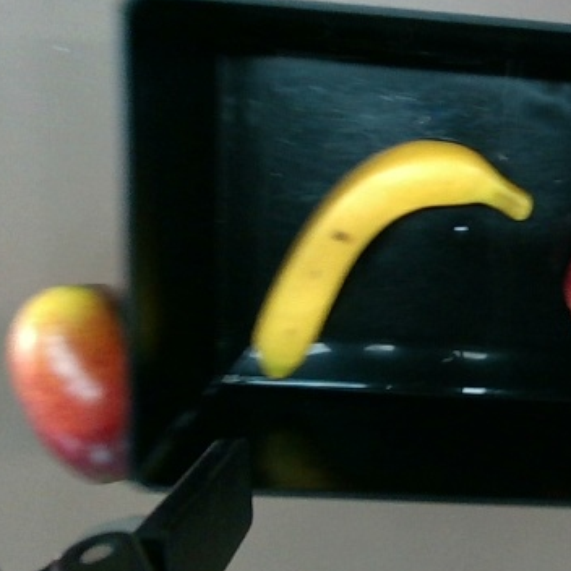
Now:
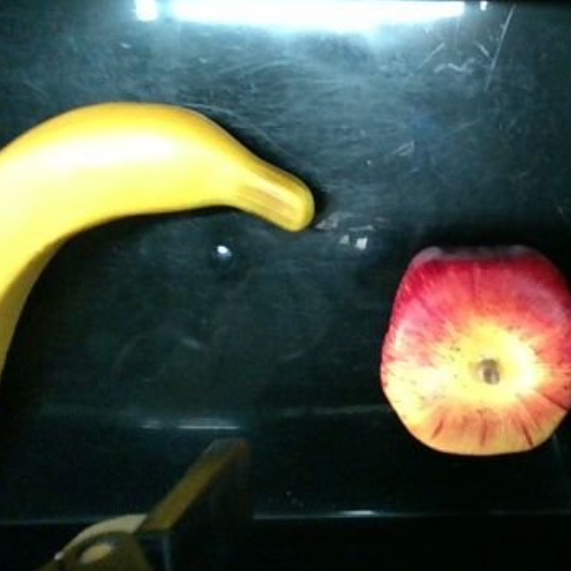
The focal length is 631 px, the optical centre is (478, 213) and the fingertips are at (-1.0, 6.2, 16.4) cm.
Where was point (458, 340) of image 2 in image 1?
out of view
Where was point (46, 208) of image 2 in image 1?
[395, 200]
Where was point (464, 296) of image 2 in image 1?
out of view
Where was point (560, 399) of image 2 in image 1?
out of view
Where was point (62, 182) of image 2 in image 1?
[406, 186]
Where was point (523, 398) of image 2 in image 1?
out of view
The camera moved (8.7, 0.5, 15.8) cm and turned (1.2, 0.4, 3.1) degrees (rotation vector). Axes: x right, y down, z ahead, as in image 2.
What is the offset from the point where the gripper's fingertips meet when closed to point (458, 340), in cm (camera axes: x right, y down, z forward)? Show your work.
Same point in image 1: out of view, so can't triangulate
Estimated depth: about 18.4 cm
Right of the camera = (x - centre x) * depth / focal length = (458 - 478) * 18.4 / 631 = -0.6 cm
Down from the camera = (y - centre y) * depth / focal length = (340 - 213) * 18.4 / 631 = 3.7 cm
From the fingertips = (right, down, depth) - fingertips = (-0.6, 3.7, 18.4) - (-1.0, 6.2, 16.4) = (0.4, -2.5, 2.0) cm
Would the fingertips close on that exact spot? no
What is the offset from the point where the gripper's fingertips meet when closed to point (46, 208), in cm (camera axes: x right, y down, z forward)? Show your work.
Same point in image 1: (395, 200)
Lens distortion: small
Corrected for the turn = (395, 200) rotated by (-1.2, -0.4, -3.1) degrees = (390, 218)
Disparity in x = 390 - 46 = 344 px
Pixels from centre = 390 - 478 = -88 px
Depth = (focal length * move right - pixels from centre * move ahead) / disparity = (631 * 8.7 - (-88) * 15.8) / 344 = (5489.7 - (-1390.4)) / 344 = 6880.1 / 344 = 20.0 cm
Right of the camera: about -13.9 cm
Down from the camera: about -0.1 cm
From the fingertips = (right, down, depth) - fingertips = (-13.9, -0.1, 20.0) - (-1.0, 6.2, 16.4) = (-12.9, -6.3, 3.6) cm
Would the fingertips close on that exact spot? no
